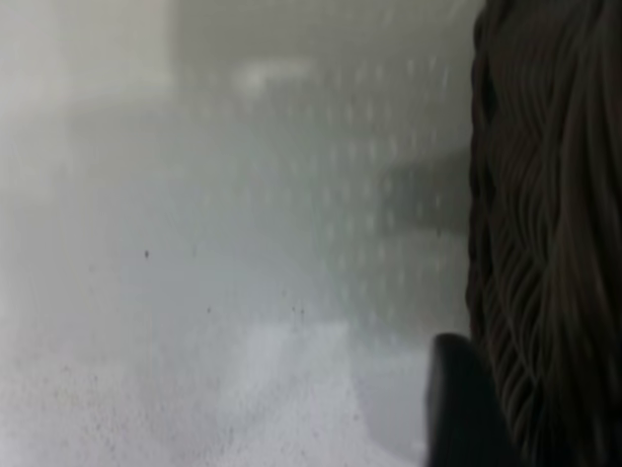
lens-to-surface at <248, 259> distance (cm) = 19
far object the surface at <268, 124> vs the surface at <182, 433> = surface at <182, 433>
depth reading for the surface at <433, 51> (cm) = 18
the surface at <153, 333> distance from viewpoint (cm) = 19
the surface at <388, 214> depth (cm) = 19
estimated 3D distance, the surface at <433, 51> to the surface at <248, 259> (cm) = 8
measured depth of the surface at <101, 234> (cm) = 18
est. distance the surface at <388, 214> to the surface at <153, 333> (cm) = 8
